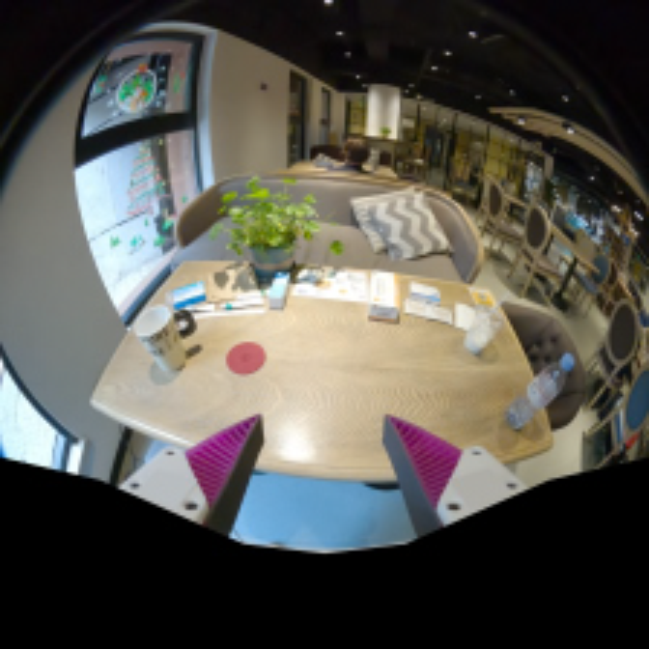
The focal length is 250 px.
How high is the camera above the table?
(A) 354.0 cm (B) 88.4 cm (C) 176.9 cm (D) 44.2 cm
D
